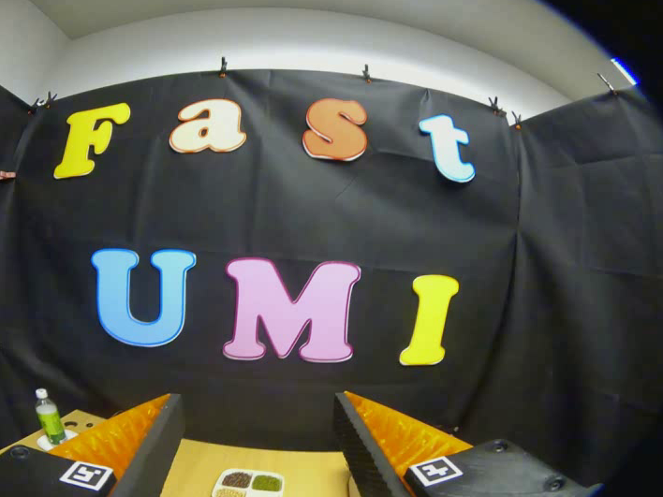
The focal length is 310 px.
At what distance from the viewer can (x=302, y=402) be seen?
764 mm

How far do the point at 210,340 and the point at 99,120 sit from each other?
0.943 meters

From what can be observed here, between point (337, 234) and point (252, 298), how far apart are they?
0.299 meters

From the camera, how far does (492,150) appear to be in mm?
963

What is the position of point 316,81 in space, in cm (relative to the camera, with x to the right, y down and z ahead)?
(-1.0, -63.3, 87.9)

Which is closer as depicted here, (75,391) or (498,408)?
(75,391)

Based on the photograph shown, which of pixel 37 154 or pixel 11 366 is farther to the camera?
pixel 37 154

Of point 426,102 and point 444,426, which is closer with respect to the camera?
point 444,426

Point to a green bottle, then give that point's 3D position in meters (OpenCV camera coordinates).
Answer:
(49, 417), at (-0.665, 0.472, 0.388)

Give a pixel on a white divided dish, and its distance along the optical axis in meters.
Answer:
(248, 488), 0.462 meters

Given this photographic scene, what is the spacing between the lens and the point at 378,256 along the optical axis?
2.762 feet

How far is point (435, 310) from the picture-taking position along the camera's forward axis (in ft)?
2.820

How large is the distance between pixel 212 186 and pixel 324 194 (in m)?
0.310

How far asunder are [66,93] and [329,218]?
123.4 centimetres

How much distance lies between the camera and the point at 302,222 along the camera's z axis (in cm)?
81.6

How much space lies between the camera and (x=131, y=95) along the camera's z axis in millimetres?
777

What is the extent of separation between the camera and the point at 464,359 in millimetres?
864

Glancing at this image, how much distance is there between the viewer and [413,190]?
2.894 ft

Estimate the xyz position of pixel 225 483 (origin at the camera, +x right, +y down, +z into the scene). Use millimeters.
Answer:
(-202, 611, 466)
